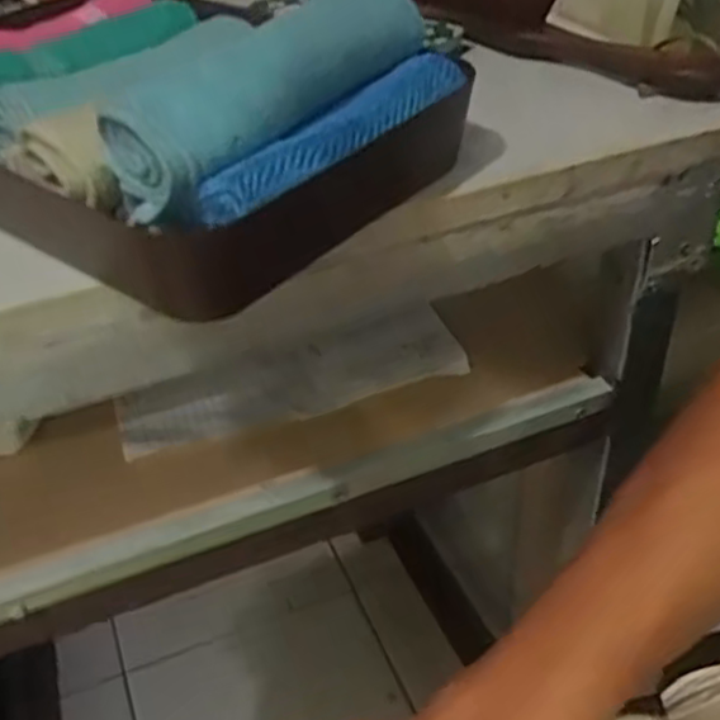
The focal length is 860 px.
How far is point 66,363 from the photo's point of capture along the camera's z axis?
0.338 meters

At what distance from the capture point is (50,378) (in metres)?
0.340

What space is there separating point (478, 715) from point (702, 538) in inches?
4.00

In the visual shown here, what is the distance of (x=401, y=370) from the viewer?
516mm

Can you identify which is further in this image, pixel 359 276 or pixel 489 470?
pixel 489 470

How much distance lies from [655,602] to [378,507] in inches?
7.79

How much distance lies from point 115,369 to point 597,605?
0.674 ft

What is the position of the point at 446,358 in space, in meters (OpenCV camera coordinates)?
(0.053, -0.001, 0.526)

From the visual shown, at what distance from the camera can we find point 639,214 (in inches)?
16.74

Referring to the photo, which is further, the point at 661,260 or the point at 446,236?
the point at 661,260

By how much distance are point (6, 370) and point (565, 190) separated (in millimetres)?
254

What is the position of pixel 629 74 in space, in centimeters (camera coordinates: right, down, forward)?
(13.9, -14.8, 44.3)

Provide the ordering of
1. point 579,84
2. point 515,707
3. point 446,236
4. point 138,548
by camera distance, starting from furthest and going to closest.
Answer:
point 579,84, point 138,548, point 446,236, point 515,707

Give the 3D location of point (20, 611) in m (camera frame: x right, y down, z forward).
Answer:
(-0.162, 0.120, 0.412)

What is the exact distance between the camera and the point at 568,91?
0.483 m

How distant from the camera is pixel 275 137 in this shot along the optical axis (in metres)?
0.319

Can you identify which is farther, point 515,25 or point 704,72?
point 515,25

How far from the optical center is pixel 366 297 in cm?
38.3

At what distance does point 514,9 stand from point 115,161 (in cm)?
28.8

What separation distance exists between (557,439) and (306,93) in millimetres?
269

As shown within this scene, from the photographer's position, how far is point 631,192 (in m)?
0.411

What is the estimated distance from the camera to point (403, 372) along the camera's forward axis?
51.4 centimetres

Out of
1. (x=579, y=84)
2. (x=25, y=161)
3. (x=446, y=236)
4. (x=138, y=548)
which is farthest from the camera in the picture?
(x=579, y=84)
